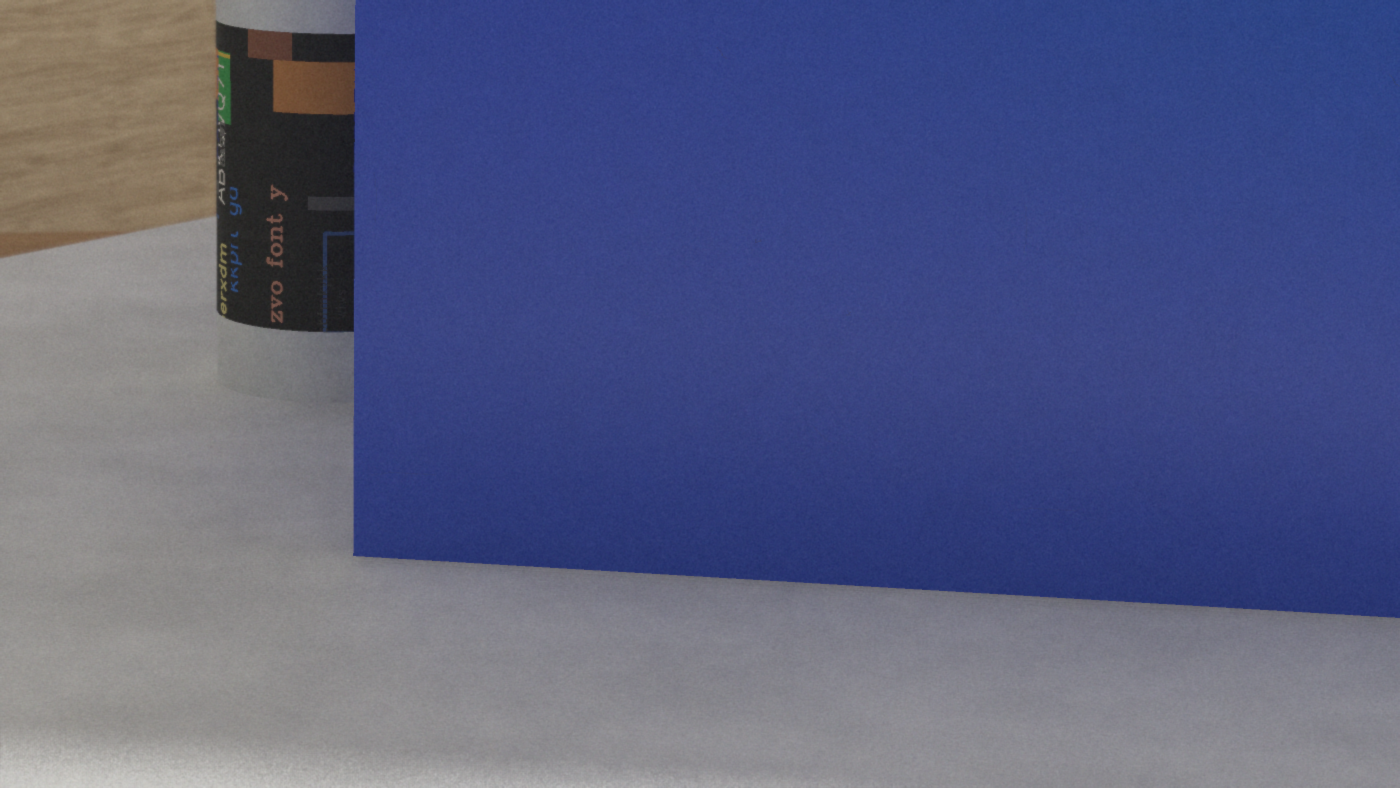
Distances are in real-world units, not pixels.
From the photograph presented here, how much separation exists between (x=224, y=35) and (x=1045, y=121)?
0.217m

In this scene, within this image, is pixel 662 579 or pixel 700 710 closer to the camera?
pixel 700 710

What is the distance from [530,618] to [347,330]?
167 mm

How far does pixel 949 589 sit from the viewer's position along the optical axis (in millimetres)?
627

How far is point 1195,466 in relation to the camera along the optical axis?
2.023 ft

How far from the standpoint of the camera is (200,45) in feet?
9.856

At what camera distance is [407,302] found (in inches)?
24.78

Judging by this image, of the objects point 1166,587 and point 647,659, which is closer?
point 647,659

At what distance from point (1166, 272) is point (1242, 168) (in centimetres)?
2.2

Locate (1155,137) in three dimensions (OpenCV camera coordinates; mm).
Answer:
(76, -43, 606)

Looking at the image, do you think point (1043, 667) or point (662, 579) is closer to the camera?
point (1043, 667)

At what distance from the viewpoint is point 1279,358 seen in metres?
0.611

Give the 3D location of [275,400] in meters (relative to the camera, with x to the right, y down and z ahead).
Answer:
(-0.089, 0.001, 0.762)

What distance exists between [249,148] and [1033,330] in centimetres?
20.8

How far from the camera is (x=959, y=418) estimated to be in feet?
2.036

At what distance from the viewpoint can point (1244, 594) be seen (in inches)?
24.42

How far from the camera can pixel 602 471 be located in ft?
2.070

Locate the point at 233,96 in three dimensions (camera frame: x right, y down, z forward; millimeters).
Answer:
(-97, -62, 756)

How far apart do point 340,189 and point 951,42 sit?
0.609 ft

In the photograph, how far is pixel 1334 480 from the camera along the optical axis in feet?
2.015

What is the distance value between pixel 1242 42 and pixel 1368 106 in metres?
0.023
